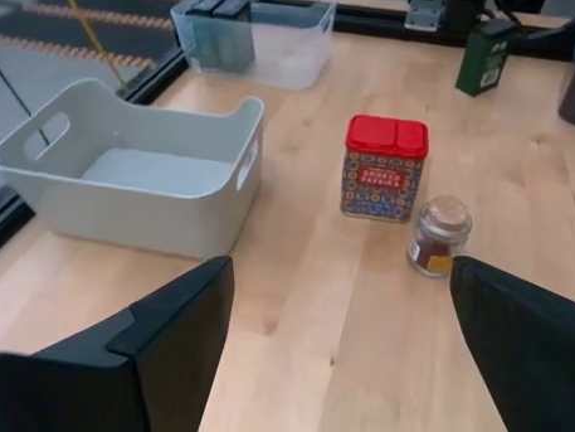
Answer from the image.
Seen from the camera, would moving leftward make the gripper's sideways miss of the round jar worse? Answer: yes
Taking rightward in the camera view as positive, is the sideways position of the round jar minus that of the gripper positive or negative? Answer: positive
